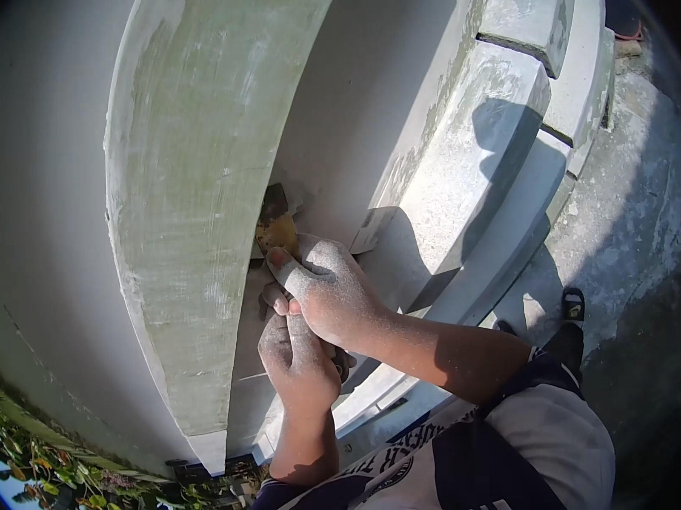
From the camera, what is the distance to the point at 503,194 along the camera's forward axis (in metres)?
0.254

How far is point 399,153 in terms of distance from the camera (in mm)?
255

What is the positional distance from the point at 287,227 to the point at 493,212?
231 millimetres

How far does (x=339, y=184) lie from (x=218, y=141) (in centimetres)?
16.1

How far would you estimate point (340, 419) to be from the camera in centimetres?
85.6

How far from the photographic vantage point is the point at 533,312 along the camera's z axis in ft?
3.133

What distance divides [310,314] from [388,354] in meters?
0.078

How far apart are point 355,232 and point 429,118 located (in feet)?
0.513

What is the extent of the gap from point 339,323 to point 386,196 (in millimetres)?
164

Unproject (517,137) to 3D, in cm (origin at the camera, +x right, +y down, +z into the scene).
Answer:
(17.7, -11.5, 19.4)

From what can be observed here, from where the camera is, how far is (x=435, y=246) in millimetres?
274

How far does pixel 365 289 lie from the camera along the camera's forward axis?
200mm

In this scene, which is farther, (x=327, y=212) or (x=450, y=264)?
(x=450, y=264)

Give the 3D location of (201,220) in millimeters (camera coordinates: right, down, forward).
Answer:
(-65, -16, 109)

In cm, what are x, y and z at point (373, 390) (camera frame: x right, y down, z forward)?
(10.3, 40.9, 71.2)

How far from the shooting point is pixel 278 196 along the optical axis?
210 mm

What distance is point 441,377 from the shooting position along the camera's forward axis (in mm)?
223

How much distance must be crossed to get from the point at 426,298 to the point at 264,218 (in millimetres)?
218

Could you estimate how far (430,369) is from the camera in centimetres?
21.6
